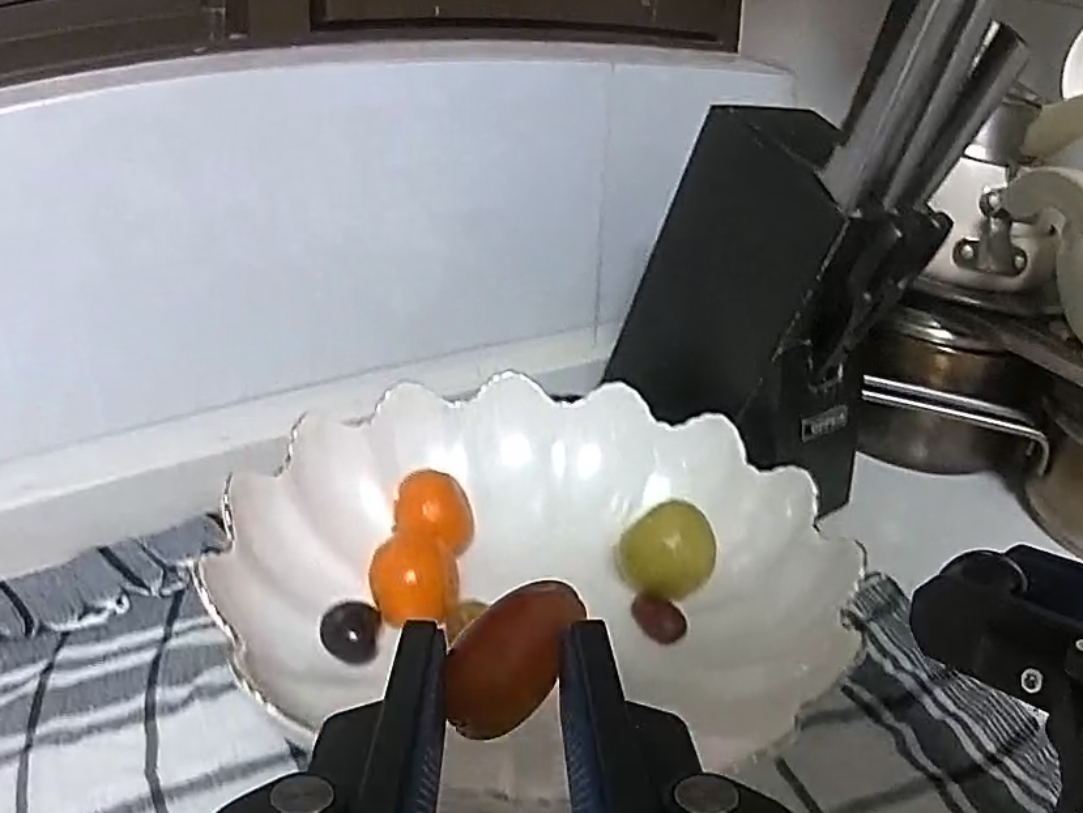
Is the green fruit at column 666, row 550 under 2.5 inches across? Yes
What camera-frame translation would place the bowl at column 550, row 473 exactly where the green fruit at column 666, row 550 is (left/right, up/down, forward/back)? Right by 2.0 inches, down by 1.3 inches, back by 3.1 inches
